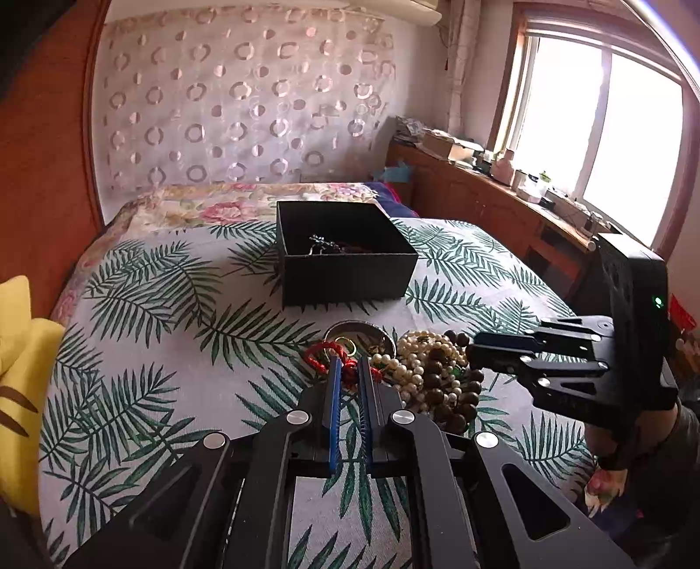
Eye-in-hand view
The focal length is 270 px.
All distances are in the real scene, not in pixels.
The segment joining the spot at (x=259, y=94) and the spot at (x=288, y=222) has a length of 73 inches.
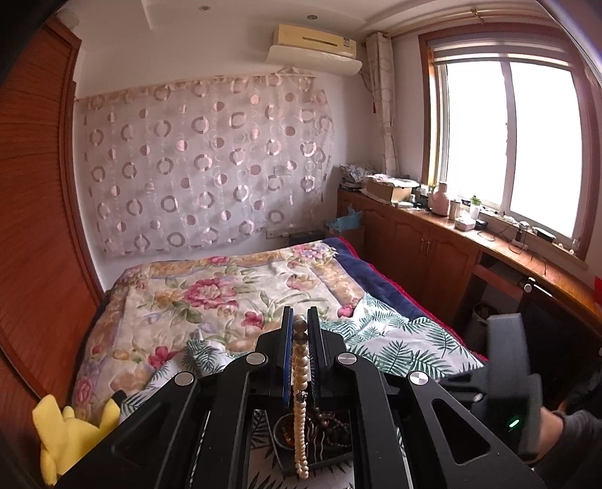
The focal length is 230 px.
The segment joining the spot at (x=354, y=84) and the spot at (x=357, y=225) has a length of 58 inches.
